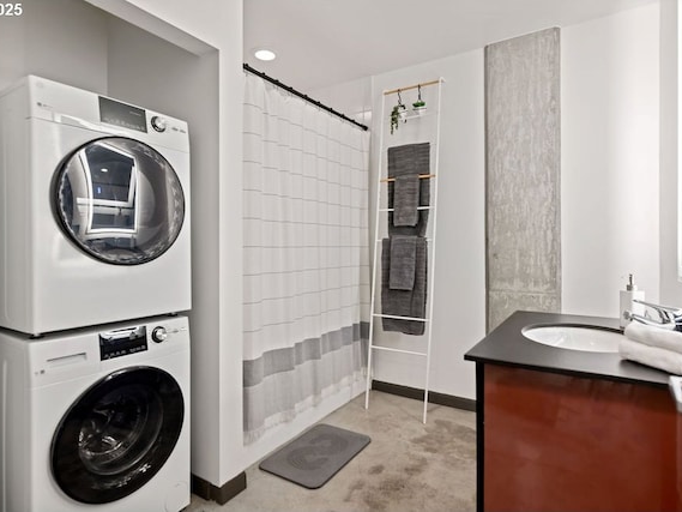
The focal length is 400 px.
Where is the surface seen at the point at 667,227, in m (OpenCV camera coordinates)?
(1.81, -0.16, 2.19)

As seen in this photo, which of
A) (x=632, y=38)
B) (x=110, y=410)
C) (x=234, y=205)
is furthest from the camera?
(x=632, y=38)

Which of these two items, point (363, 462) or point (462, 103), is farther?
point (462, 103)

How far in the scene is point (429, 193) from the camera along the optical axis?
10.1ft

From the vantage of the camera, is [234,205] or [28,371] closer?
[28,371]

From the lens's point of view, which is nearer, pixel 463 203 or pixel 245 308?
pixel 245 308

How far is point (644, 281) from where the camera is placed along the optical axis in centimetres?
239

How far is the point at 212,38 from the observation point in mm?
1911

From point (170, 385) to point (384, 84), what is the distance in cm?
276

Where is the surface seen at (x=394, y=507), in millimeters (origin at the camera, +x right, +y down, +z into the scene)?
(260, 1208, 1927)

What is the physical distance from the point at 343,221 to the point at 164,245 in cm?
154

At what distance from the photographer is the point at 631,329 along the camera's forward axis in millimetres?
1293

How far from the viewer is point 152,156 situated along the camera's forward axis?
1769 millimetres

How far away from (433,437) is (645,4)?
9.62 feet

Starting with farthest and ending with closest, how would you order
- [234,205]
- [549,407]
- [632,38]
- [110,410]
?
[632,38], [234,205], [110,410], [549,407]

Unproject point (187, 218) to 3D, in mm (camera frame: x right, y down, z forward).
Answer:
(-717, -174, 1904)

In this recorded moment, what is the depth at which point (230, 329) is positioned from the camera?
2023 millimetres

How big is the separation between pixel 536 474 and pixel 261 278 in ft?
5.31

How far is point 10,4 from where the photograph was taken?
1968mm

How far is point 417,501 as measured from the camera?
1967 mm

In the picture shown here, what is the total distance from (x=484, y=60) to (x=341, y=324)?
86.9 inches

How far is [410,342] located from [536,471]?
6.54 ft

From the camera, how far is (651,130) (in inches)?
92.9
